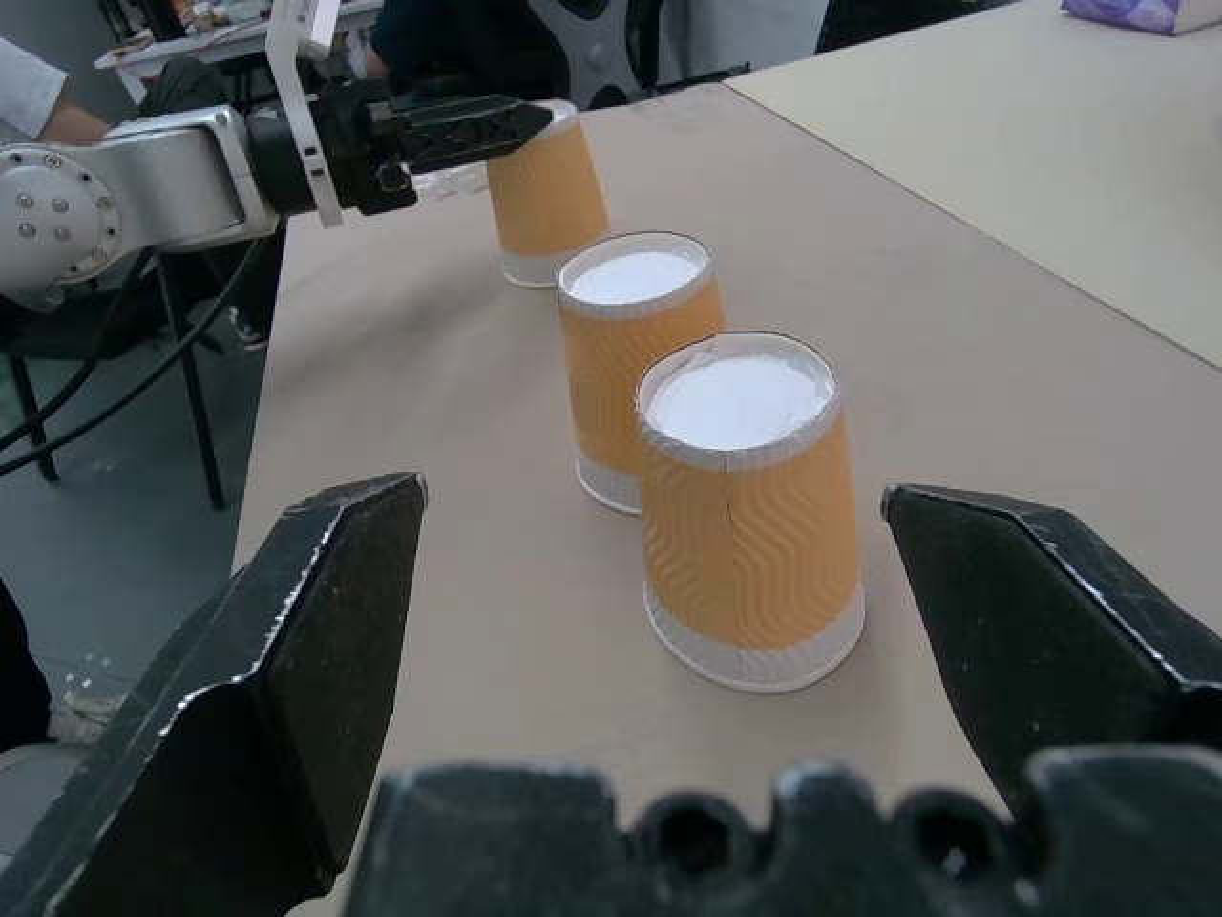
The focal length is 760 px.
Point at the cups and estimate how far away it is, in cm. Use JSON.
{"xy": [743, 516], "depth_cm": 18.7}
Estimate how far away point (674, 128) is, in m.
0.631
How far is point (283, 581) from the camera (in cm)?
6.6
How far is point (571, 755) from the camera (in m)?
0.216
